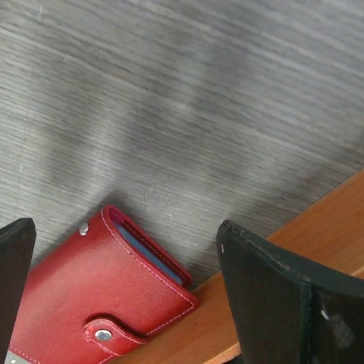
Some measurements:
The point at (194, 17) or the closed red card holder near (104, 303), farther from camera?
the closed red card holder near (104, 303)
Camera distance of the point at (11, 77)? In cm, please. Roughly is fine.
around 14 centimeters
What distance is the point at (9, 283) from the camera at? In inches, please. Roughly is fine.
around 4 inches
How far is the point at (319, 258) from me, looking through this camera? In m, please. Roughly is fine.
around 0.16 meters
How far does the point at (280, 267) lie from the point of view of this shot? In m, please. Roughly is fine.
around 0.09 meters
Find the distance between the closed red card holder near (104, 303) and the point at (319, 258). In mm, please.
around 109 millimeters
